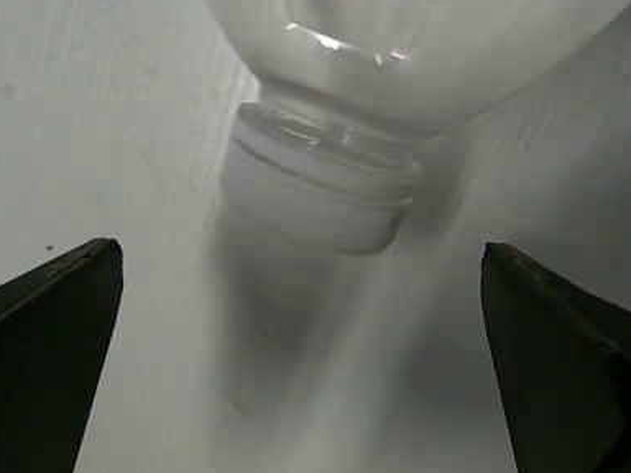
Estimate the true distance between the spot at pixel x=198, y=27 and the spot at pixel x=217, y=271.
7.1 cm
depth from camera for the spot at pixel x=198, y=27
17.6 cm
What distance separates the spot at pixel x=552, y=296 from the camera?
10.7 cm
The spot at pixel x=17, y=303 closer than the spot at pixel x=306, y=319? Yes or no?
yes
